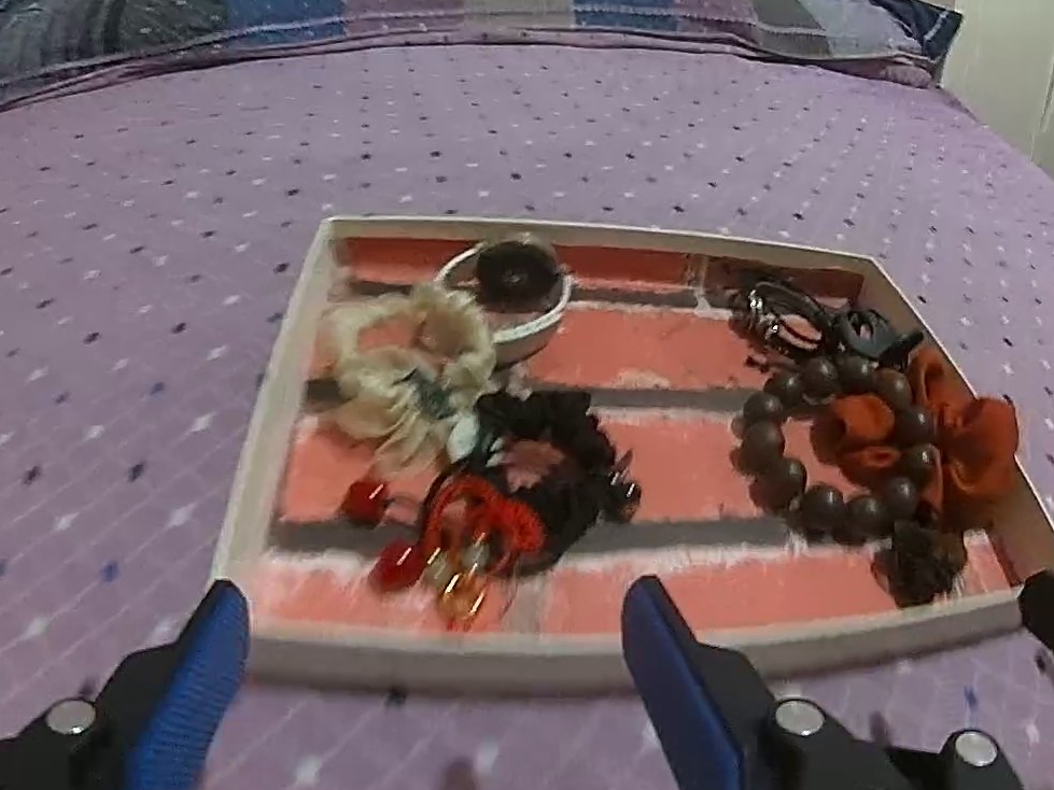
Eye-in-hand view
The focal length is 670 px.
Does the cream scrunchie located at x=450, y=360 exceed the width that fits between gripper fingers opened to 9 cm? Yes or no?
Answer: No
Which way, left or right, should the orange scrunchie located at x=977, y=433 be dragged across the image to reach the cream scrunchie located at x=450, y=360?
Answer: Left
